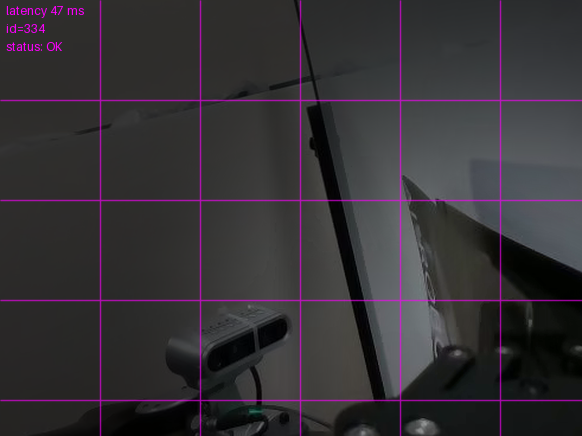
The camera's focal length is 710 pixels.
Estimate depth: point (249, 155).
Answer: Around 111.5 centimeters.
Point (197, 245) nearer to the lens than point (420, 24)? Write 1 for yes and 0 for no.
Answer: 0
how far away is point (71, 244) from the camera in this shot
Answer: It's about 115.2 centimeters away.
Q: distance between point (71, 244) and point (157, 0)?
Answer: About 42.4 centimeters, straight-line.
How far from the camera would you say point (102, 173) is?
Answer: Estimated at 113.4 centimeters.
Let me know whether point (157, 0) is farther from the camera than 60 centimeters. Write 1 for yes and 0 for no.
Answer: 1
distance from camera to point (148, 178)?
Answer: 113.1 centimeters from the camera.
